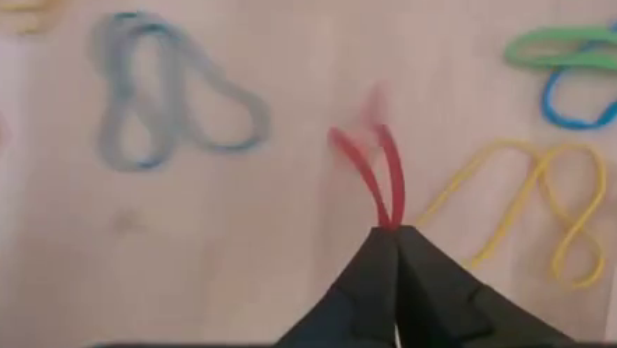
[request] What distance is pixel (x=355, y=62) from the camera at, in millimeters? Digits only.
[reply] 204
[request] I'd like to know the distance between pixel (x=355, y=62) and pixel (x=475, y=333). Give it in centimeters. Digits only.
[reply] 16.2
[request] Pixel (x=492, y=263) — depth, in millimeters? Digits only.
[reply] 207
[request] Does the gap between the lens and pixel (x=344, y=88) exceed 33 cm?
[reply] no
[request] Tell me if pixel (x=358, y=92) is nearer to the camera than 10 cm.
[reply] no
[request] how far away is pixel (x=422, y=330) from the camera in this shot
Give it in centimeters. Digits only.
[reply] 6.9
